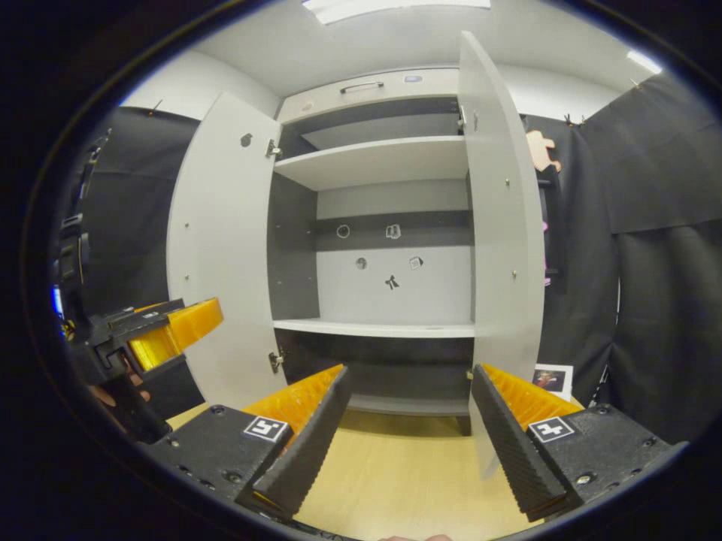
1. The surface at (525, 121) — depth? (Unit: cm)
74.3 centimetres.
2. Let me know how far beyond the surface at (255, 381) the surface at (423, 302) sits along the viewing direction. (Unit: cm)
24.7 centimetres.
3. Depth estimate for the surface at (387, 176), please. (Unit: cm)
64.3 centimetres.
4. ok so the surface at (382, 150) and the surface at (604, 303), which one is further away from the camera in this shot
The surface at (604, 303).
